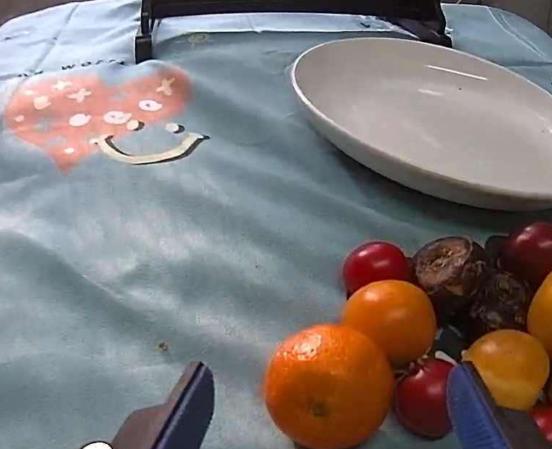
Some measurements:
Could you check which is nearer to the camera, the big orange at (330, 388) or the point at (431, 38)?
The big orange at (330, 388).
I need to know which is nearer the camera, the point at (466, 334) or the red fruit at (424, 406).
The red fruit at (424, 406) sits closer.
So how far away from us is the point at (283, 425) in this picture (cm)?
Close to 14.2 centimeters.
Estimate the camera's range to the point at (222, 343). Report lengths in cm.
The camera is 18.6 centimeters from the point at (222, 343).
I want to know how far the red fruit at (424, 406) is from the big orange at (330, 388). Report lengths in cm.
Around 4.0 centimeters, point to point.
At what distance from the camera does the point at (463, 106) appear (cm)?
Close to 37.0 centimeters.
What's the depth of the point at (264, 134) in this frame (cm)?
The camera is 31.0 centimeters from the point at (264, 134).
